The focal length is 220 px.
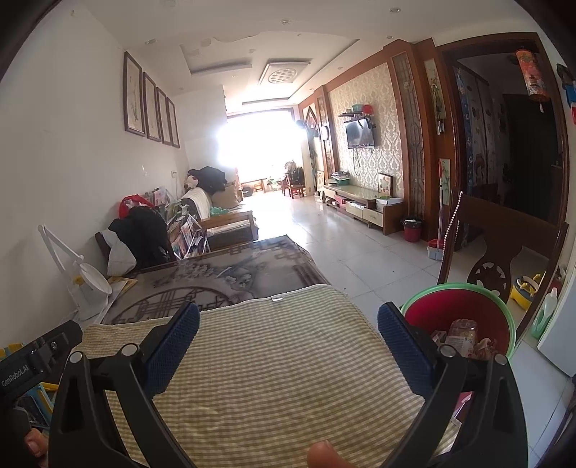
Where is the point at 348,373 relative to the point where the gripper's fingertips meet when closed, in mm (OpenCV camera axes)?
(96, 174, 173)

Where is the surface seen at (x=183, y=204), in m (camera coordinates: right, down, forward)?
(-1.012, -0.367, 1.946)

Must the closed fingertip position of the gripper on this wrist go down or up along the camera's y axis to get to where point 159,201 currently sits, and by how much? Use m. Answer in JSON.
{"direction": "up", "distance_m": 0.377}

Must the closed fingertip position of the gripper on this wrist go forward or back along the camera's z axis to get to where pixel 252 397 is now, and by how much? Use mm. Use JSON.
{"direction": "forward", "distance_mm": 155}

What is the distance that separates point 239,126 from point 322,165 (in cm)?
217.5

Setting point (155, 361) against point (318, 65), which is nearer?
point (155, 361)

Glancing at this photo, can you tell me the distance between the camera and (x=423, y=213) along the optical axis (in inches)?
88.39

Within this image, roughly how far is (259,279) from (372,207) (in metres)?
2.589

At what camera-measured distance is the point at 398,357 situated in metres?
0.079

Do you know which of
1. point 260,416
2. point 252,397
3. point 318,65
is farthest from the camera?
point 318,65

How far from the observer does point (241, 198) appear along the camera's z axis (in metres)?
3.978

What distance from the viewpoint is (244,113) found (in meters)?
4.640

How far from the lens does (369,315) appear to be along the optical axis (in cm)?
141.1

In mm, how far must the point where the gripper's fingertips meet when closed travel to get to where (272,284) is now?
477

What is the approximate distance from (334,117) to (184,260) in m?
3.980

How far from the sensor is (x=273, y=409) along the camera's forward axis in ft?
0.853

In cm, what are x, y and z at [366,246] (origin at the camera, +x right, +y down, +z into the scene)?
(89.1, 3.8, 242.2)

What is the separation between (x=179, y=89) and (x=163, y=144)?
1103 millimetres

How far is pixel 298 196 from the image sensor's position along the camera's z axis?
5231 millimetres

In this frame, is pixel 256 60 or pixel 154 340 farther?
pixel 256 60

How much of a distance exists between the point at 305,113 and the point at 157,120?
3935 mm

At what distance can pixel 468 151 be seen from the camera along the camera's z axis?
5.120ft

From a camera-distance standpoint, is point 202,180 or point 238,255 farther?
point 202,180

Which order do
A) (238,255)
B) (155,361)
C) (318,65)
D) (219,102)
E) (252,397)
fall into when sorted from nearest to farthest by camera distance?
1. (155,361)
2. (252,397)
3. (238,255)
4. (318,65)
5. (219,102)

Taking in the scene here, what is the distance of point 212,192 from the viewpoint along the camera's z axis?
11.066 feet

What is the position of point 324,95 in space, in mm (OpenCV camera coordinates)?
(712, -2869, 3604)

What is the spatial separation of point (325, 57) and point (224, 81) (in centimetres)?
157.7
